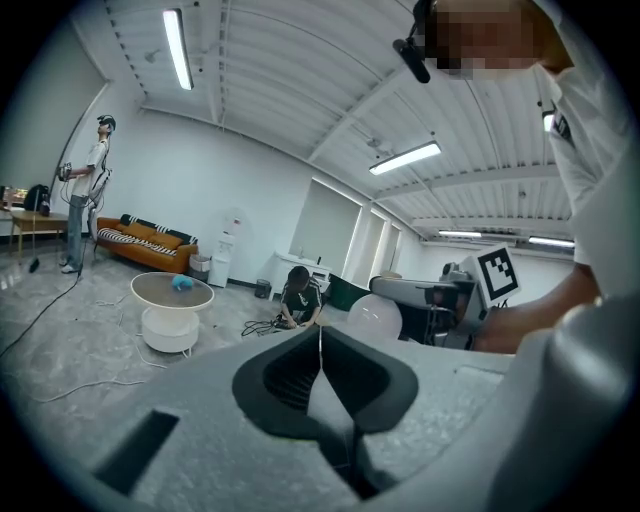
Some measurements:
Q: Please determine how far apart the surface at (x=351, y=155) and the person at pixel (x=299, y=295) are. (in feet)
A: 8.4 ft
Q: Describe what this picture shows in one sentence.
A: A fisheye view over a gripper's dark jaws shows a bright room with an orange sofa, a round white table, a person standing at the left, another crouching over cables, and someone close by at the right whose face is blurred out.
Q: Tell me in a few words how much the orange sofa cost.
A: Can't tell from the photo.
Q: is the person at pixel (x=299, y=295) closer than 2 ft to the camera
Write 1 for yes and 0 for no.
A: 0
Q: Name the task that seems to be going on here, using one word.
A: Teleoperation
